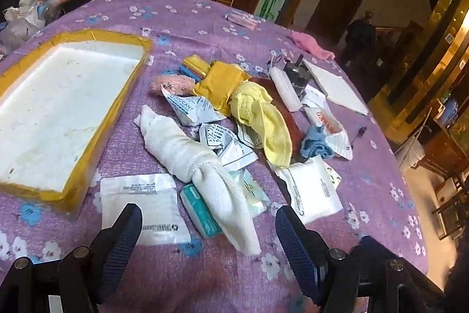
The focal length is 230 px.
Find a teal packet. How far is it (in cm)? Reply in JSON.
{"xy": [202, 214], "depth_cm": 19.4}
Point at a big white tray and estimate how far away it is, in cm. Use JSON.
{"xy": [47, 119], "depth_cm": 21.6}
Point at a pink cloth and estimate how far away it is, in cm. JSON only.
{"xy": [311, 44], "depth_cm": 56.9}
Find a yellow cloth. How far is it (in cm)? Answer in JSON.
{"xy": [266, 119], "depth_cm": 25.2}
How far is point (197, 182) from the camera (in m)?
0.202
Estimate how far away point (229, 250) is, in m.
0.190
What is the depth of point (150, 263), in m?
0.168
